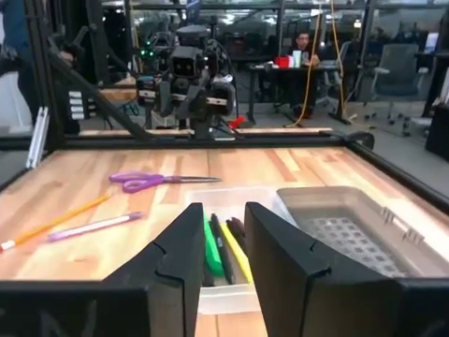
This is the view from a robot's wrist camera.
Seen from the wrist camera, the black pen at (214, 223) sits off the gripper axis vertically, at 16.2 cm down.
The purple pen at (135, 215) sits 38.4 cm from the gripper's fingertips.
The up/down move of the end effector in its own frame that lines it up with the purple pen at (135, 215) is 17.8 cm down.
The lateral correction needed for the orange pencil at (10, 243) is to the left.
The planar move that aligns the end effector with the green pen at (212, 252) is 0.0 cm to the left and 16.2 cm down.
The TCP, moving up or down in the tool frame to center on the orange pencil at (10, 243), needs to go 18.6 cm down.
